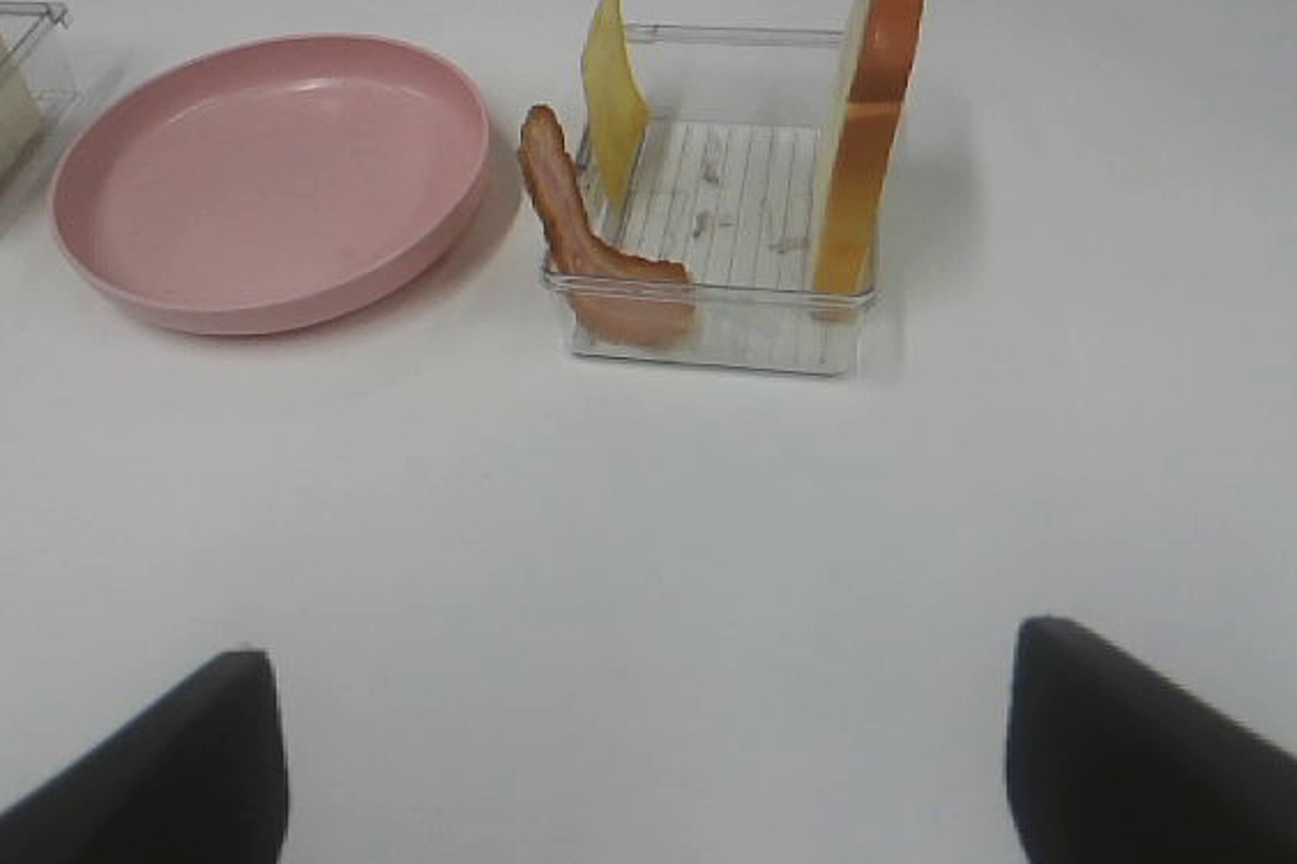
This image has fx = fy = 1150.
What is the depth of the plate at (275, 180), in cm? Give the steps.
True span ≈ 19.9 cm
Opposite edges: (59, 239), (488, 132)
Span in the image = √((488 − 59)² + (239 − 132)²) = 442 px
Depth = focal length × true span ÷ span in the image = 1150 × 19.9 ÷ 442 = 51.8 cm
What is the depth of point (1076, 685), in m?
0.103
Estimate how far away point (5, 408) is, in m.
0.489
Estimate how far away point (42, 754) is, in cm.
38.5
